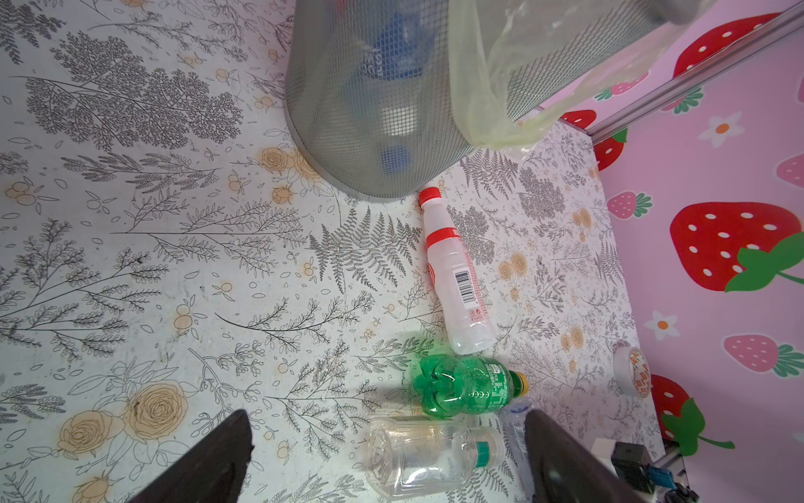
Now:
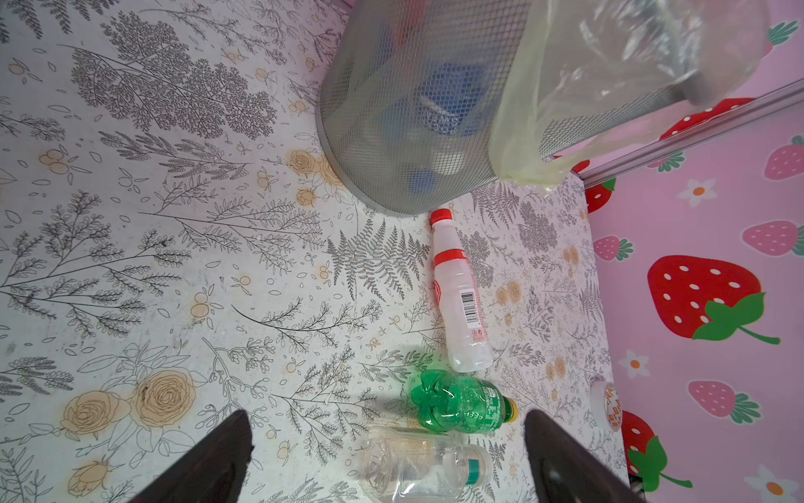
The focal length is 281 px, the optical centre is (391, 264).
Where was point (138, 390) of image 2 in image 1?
[130, 406]
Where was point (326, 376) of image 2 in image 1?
[321, 373]
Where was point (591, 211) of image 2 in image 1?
[602, 169]
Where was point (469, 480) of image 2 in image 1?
[479, 463]
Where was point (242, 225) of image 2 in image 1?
[217, 232]
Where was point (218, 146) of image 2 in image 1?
[185, 155]
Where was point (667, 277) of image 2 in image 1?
[692, 228]
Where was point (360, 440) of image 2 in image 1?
[363, 432]
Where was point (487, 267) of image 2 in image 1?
[486, 242]
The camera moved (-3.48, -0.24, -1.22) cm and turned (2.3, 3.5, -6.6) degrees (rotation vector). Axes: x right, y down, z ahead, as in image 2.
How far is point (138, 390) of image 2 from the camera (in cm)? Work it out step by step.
Same point in image 1: (130, 406)
Lens distortion: small, but non-square pixels can throw off triangulation
Depth: about 21.4 cm
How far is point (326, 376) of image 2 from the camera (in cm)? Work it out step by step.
Same point in image 1: (321, 373)
Lens distortion: small
With the camera's turn undone = (321, 373) rotated by (-2.3, -3.5, 6.6) degrees = (288, 378)
Shift in x = 288 - 326 = -38 px
Pixels from centre = 288 - 391 = -103 px
Depth = (focal length * move right - pixels from centre * move ahead) / shift = (281 * (-3.48) - (-103) * (-1.22)) / (-38) = (-977.88 - 125.66) / (-38) = -1103.54 / (-38) = 29.0 cm
